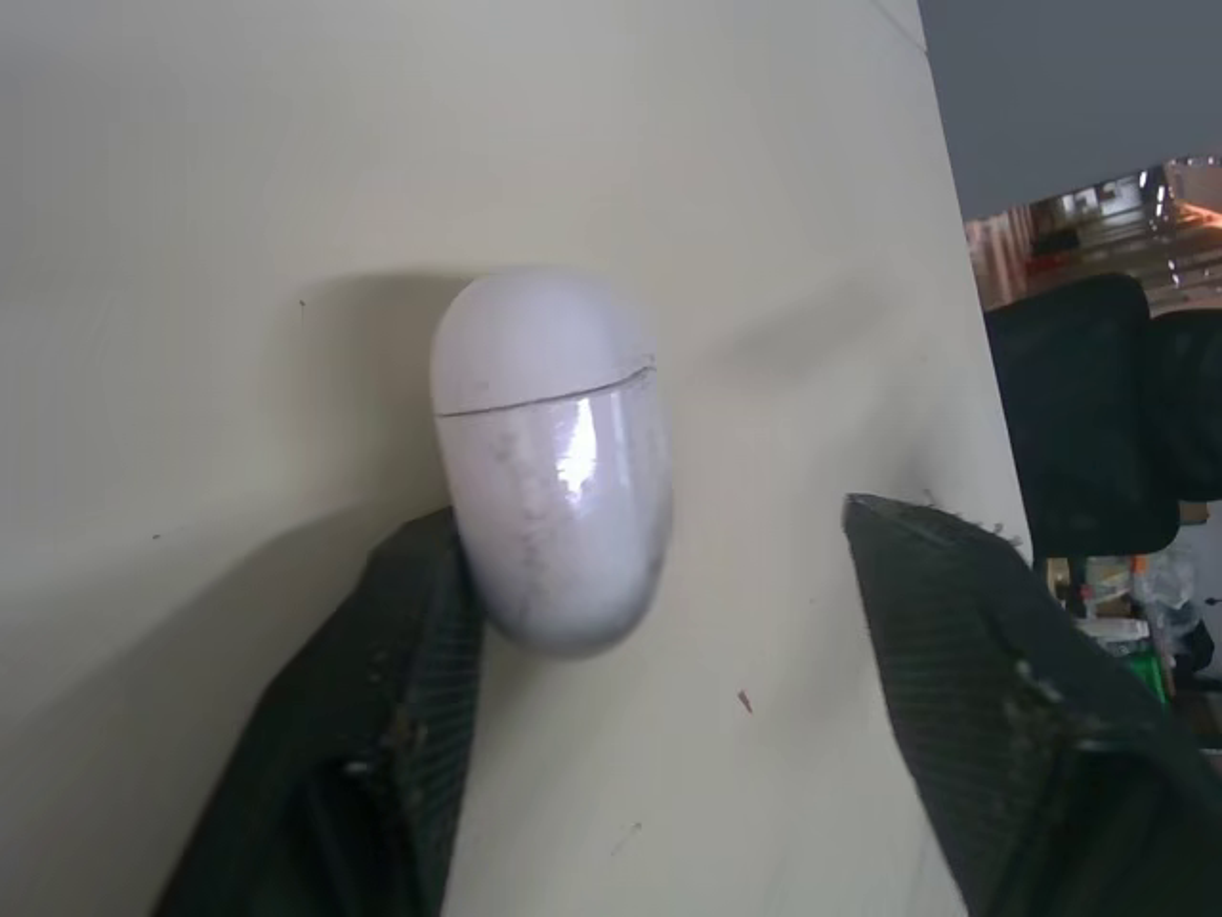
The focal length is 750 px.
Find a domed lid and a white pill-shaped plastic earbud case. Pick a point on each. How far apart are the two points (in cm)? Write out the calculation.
Domed lid: at (527, 335), depth ≈ 7.8 cm
White pill-shaped plastic earbud case: at (545, 373), depth ≈ 7.7 cm
Difference in the image plane ≈ 0.5 cm
Depth difference = 7.8 - 7.7 = 0.1 cm
Distance = √(difference in the image plane² + depth difference²) = √(0.5² + 0.1²) = 0.5 cm
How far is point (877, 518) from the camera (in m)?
0.09
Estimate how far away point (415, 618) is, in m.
0.07
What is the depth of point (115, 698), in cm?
6.7
